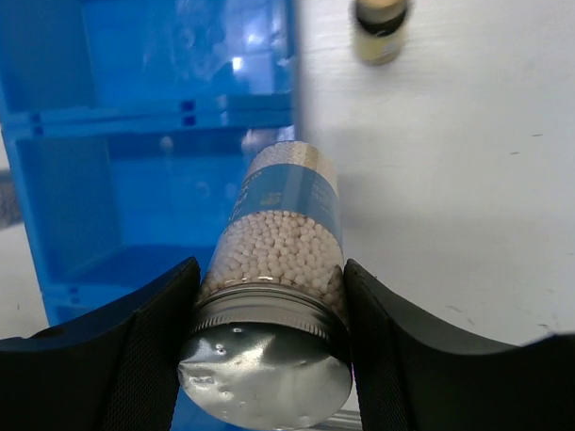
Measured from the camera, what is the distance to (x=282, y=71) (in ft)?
0.994

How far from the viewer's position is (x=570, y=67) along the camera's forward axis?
1.004 ft

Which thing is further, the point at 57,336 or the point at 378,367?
the point at 378,367

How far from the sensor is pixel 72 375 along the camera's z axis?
0.198 feet

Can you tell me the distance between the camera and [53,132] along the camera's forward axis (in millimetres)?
297

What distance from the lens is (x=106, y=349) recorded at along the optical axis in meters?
0.072

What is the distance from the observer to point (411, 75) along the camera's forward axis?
13.10 inches

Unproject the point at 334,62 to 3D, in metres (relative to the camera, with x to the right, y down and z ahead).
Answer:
(0.043, -0.142, 0.344)

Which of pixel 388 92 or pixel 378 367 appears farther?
pixel 388 92

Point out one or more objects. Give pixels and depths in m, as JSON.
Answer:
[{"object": "amber bottle", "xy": [381, 26], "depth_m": 0.228}]

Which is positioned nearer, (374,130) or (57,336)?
(57,336)

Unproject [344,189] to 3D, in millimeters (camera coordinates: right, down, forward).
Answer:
(57, -26, 370)

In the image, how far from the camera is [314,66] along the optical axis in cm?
34.9

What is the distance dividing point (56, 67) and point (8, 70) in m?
0.050

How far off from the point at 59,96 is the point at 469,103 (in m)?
0.380

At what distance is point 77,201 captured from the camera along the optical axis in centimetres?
37.1

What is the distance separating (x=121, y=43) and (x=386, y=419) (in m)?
0.418

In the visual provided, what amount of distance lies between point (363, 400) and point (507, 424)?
71 millimetres
